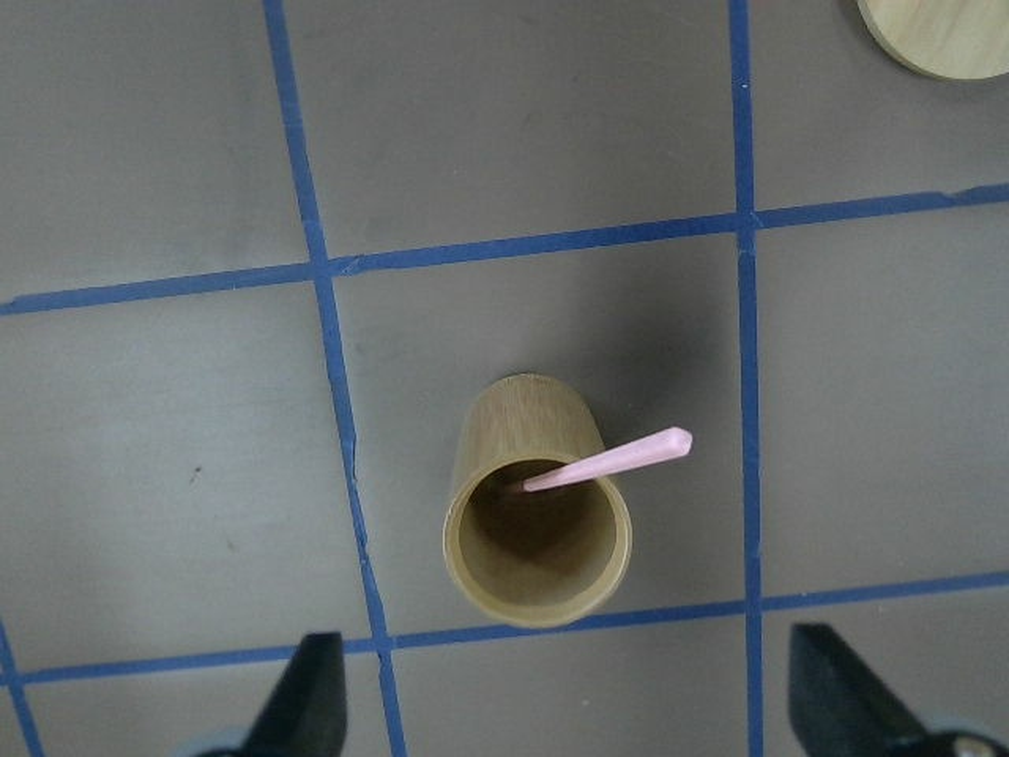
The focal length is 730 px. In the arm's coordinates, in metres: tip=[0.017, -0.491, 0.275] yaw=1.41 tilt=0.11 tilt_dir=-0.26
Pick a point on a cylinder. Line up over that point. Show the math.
Cylinder: at (538, 559)
Going straight down, the gripper lands at: (540, 439)
Gap right in the picture ≈ -0.001 m
Gap up in the picture ≈ -0.076 m
Picture right, in the arm's axes = (cos(yaw), sin(yaw)) = (cos(1.41), sin(1.41)) = (0.160, 0.987)
Picture up, in the arm's axes = (-sin(yaw), cos(yaw)) = (-0.987, 0.160)
Move = gap right * picture right + gap up * picture up = -0.001 * (0.160, 0.987) + (-0.076) * (-0.987, 0.160) = (0.075, -0.013) m
Target = tip + move = (0.017, -0.491) + (0.075, -0.013) = (0.092, -0.504) m
Distance to move = sqrt(0.075^2 + (-0.013)^2) = 0.076 m
Lined up to begin with (within 0.02 m)? 0.076 >= 0.02, so no
